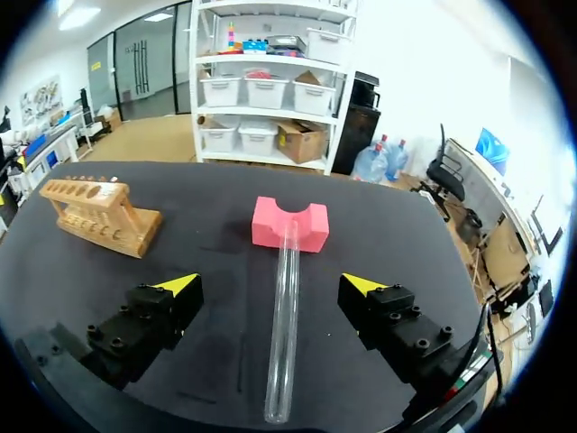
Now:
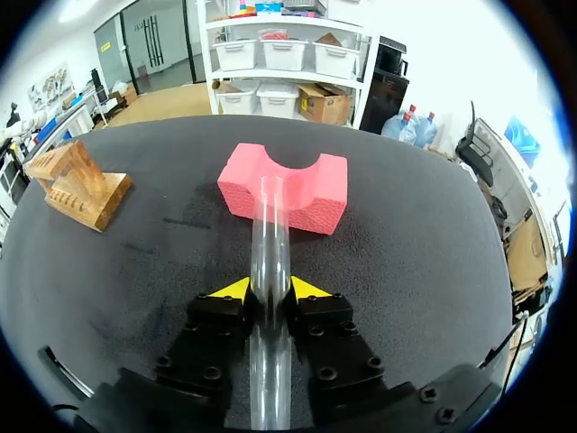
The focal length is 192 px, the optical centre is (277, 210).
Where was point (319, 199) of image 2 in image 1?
[313, 232]
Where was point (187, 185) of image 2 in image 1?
[213, 223]
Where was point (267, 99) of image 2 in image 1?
[248, 136]
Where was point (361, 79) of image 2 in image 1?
[335, 115]
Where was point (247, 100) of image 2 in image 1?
[229, 136]
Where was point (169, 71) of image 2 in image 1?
[152, 99]
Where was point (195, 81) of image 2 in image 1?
[177, 112]
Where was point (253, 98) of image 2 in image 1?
[235, 134]
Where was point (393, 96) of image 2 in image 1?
[365, 128]
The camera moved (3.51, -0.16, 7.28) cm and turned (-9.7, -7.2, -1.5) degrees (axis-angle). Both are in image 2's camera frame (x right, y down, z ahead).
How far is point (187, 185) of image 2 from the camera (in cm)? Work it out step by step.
Match in image 1: (213, 223)
Lens distortion: too large to triangulate
Depth by eye ~ 16.5 cm
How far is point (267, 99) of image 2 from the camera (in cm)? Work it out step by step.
Match in image 1: (248, 136)
Lens distortion: too large to triangulate
Depth by eye ~ 121.9 cm
